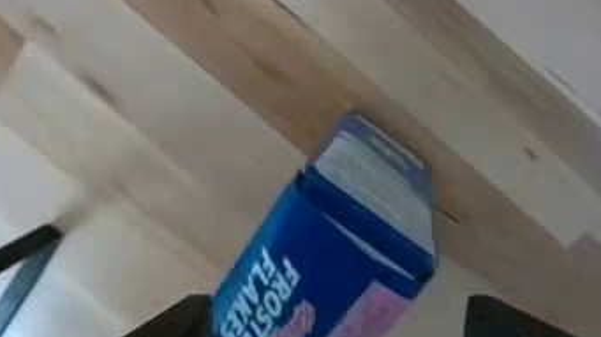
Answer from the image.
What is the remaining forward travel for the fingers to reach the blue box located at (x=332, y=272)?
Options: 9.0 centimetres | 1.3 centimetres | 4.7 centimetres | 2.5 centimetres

2.5 centimetres

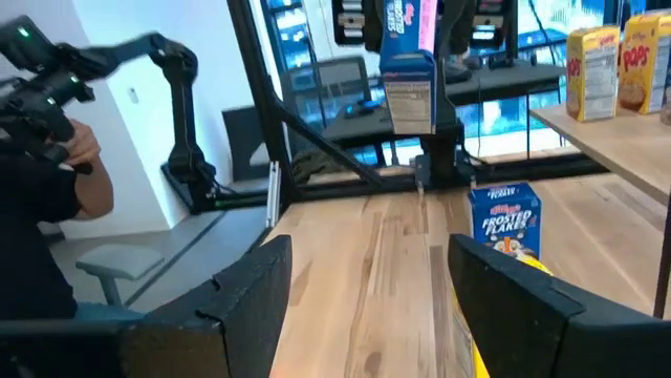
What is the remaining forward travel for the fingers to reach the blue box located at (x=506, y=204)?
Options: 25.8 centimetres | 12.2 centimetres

25.8 centimetres

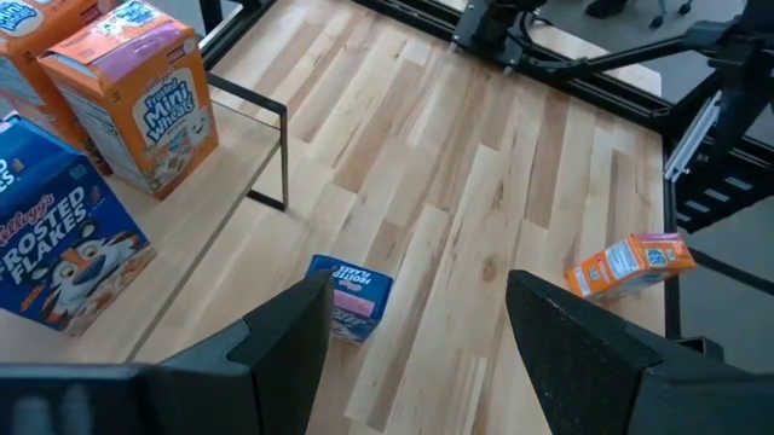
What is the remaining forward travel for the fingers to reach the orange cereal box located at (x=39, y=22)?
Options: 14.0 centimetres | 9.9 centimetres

14.0 centimetres

